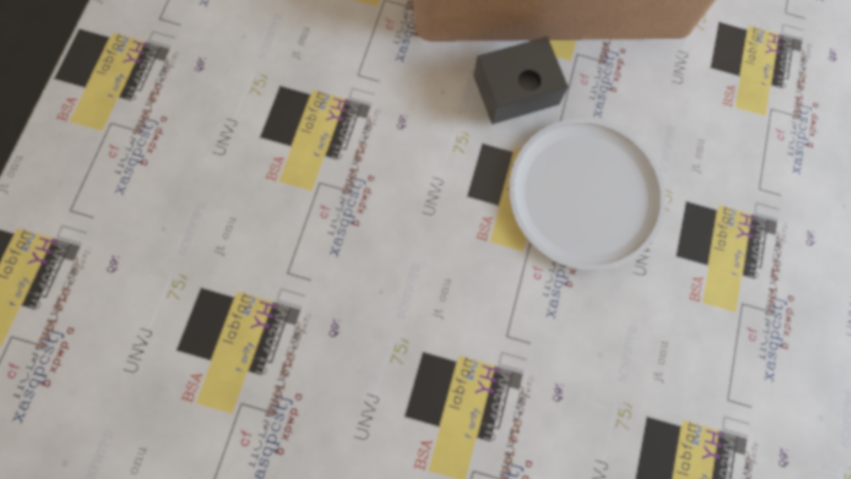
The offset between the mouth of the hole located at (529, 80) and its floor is 12 millimetres.
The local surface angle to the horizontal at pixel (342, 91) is 0 degrees.
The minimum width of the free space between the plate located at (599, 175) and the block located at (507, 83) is 19 millimetres.
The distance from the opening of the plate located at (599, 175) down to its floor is 7 millimetres.
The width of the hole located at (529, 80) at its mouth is 21 millimetres.
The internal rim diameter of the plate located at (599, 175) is 132 millimetres.
